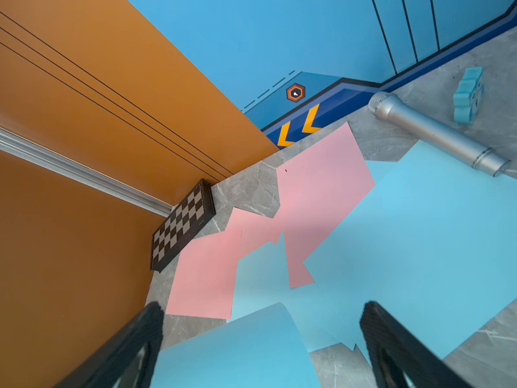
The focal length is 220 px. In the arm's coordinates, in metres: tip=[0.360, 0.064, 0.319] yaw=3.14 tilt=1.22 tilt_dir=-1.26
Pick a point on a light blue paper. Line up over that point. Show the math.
Light blue paper: pixel (263, 288)
Where the gripper would land: (413, 347)
Gap right in the picture ≈ -0.249 m
Gap up in the picture ≈ 0.105 m
Picture right, in the arm's axes = (cos(yaw), sin(yaw)) = (cos(3.14), sin(3.14)) = (-1.000, 0.002)
Picture up, in the arm's axes = (-sin(yaw), cos(yaw)) = (-0.002, -1.000)
Move = gap right × picture right + gap up × picture up = -0.249 × (-1.000, 0.002) + 0.105 × (-0.002, -1.000) = (0.249, -0.105) m
Target = tip + move = (0.360, 0.064) + (0.249, -0.105) = (0.609, -0.041) m
Length of the move = √(0.249² + (-0.105)²) = 0.270 m
Lined up already (within 0.02 m)? 0.270 ≥ 0.02, so no
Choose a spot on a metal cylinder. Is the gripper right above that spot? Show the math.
Metal cylinder: pixel (388, 108)
Where the gripper would land: (413, 347)
Gap right in the picture ≈ 0.093 m, after correcting for the viewing angle (in raw pixels, the point is left of the landing spot)
Gap up in the picture ≈ 0.341 m
Picture right, in the arm's axes = (cos(yaw), sin(yaw)) = (cos(3.14), sin(3.14)) = (-1.000, 0.002)
Picture up, in the arm's axes = (-sin(yaw), cos(yaw)) = (-0.002, -1.000)
Move = gap right × picture right + gap up × picture up = 0.093 × (-1.000, 0.002) + 0.341 × (-0.002, -1.000) = (-0.094, -0.341) m
Target = tip + move = (0.360, 0.064) + (-0.094, -0.341) = (0.266, -0.277) m
Length of the move = √((-0.094)² + (-0.341)²) = 0.354 m
Lined up (within 0.02 m)? 0.354 ≥ 0.02, so no
